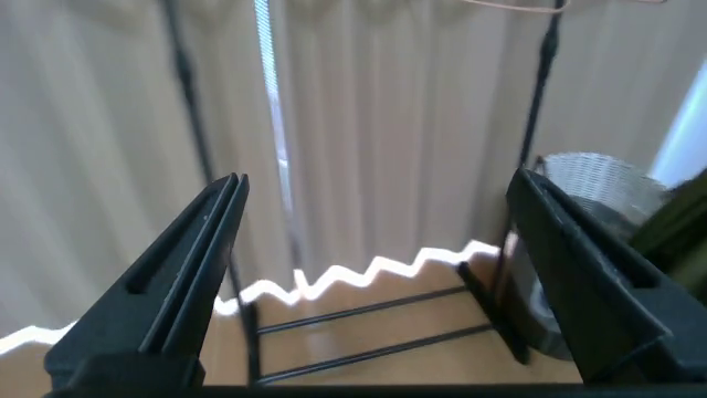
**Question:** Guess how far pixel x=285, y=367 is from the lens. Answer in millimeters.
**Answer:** 997 mm.

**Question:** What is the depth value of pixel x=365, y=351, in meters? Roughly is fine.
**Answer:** Depth: 1.04 m.

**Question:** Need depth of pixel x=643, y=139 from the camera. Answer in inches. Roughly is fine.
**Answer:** Somewhere near 49 in.

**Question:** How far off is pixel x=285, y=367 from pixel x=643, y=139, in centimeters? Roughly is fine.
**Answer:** I'd say 142 cm.

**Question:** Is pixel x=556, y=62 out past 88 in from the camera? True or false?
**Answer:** false

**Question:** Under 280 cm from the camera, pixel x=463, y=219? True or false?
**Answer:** true

